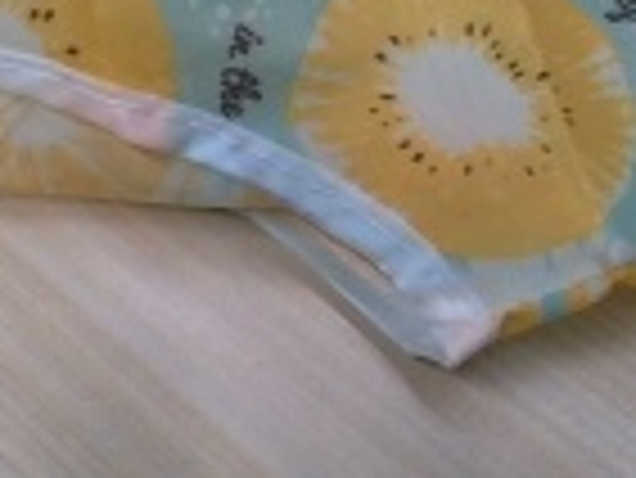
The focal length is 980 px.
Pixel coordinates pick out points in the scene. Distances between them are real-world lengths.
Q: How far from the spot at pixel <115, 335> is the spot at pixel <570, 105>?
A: 8cm.
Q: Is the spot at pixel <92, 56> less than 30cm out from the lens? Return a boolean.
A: True
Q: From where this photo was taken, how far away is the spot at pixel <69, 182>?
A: 15cm.
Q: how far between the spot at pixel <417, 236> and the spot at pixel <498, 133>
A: 2cm.
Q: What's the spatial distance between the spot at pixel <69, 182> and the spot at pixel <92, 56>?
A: 2cm.
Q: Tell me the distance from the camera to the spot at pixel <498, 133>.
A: 14cm.
